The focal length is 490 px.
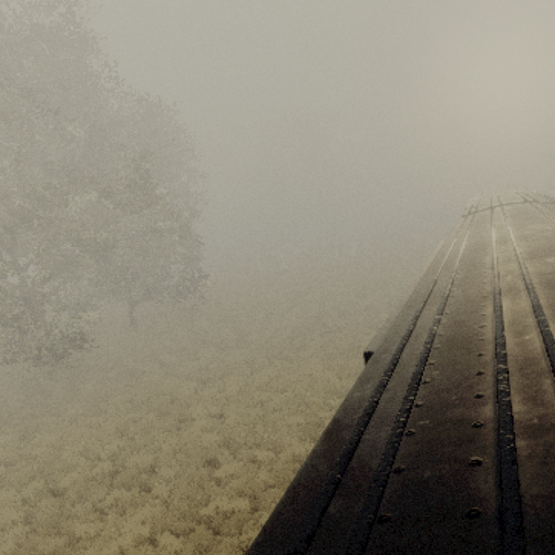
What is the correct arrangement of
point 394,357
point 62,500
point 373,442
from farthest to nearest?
point 62,500, point 394,357, point 373,442

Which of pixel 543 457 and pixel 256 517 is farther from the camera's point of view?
pixel 256 517

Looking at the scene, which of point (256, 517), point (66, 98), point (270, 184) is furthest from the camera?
point (270, 184)

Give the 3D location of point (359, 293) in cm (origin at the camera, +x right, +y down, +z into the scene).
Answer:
(546, 113, 3187)

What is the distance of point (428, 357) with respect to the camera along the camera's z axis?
11.0 ft

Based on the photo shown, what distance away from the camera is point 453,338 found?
3.60 m

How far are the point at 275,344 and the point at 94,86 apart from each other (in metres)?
15.6

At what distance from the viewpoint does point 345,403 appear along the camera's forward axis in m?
3.05

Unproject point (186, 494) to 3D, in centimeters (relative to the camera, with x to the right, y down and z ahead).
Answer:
(-218, 528, 1173)

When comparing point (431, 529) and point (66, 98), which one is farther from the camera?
point (66, 98)

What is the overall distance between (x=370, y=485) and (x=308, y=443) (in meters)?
11.6

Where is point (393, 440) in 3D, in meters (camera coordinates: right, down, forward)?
(0.57, 0.80, 2.26)

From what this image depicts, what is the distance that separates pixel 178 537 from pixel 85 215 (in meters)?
18.6

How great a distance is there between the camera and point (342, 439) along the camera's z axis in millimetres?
2564

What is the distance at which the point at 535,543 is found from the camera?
1319mm

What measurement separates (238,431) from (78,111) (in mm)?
19681

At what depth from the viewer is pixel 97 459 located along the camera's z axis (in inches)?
597

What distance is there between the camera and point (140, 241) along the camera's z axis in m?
30.3

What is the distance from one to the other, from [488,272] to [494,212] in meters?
9.06

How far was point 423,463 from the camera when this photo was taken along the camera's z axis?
78.4 inches

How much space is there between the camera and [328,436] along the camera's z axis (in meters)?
2.66
